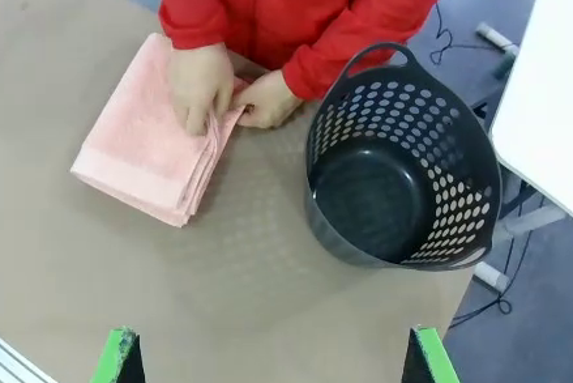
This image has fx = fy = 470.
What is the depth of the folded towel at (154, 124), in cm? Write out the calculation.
Actual size ~ 18.6 cm
Edges: (108, 101), (219, 157)
Size in pixels = sqrt((219 - 108)**2 + (157 - 101)**2) = 124 px
Distance = focal length * actual size / size in pixels = 470 * 18.6 / 124 = 70.5 cm
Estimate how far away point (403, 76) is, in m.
0.552
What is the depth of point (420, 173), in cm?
69.8
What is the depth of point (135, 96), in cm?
66.8
